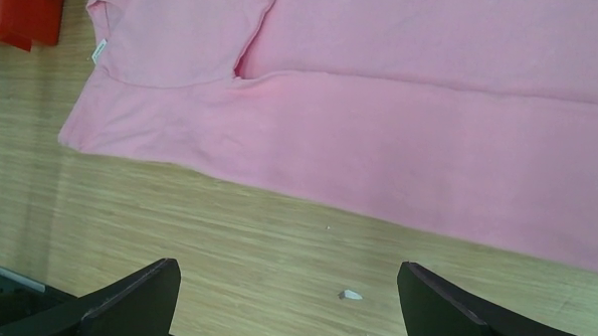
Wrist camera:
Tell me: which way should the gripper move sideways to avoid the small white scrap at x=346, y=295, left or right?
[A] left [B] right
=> A
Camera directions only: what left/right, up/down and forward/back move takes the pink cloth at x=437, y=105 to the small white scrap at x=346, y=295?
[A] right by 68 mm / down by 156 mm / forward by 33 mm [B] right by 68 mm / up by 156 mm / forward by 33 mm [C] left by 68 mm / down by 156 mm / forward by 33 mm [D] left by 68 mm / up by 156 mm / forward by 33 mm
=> C
